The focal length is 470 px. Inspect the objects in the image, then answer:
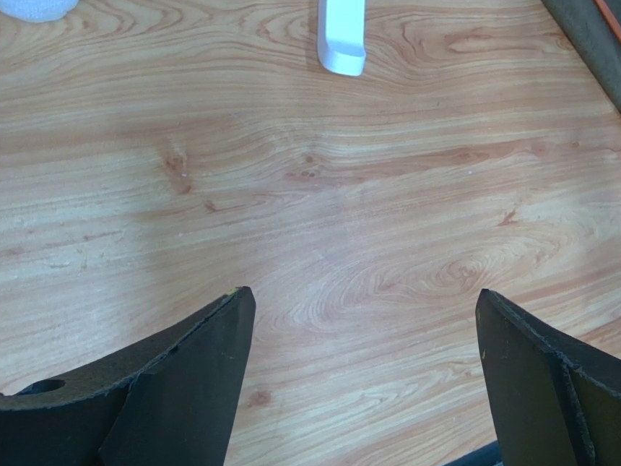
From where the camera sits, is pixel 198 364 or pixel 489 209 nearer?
pixel 198 364

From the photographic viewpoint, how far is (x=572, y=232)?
0.437m

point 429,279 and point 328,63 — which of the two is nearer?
point 328,63

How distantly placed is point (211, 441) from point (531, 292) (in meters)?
0.388

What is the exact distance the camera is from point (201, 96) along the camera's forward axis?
32.3cm

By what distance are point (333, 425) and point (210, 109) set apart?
25.1cm

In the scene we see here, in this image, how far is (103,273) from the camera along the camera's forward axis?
1.014 ft

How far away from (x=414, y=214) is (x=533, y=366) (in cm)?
29.1

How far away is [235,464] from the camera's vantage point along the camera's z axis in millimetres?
340

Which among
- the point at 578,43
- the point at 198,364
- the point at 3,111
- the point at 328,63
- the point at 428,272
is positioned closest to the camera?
the point at 198,364

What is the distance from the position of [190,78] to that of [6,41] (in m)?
0.099

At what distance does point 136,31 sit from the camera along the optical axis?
0.309m

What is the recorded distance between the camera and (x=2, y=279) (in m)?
0.292

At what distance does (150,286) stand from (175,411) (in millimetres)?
239

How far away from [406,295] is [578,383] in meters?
0.309

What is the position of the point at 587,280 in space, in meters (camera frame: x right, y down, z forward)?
(0.283, 0.049, 0.447)

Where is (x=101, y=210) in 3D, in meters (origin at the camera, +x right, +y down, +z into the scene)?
(-0.128, -0.014, 0.307)

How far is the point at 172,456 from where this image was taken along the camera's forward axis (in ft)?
0.298

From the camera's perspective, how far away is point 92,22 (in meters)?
0.301

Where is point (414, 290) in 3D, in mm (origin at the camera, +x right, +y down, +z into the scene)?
(86, 48, 381)

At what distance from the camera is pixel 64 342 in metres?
0.304

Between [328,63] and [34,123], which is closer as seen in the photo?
[34,123]

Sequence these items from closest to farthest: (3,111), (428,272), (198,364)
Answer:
(198,364), (3,111), (428,272)
